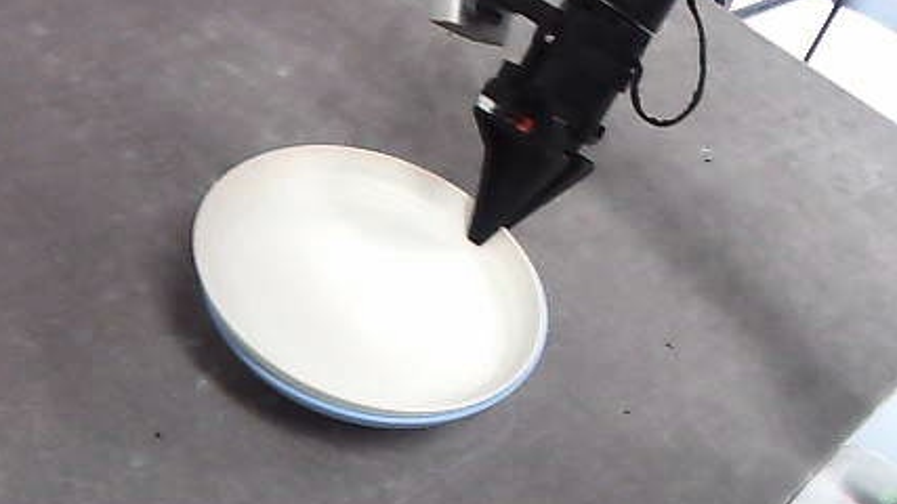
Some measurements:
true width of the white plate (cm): 21
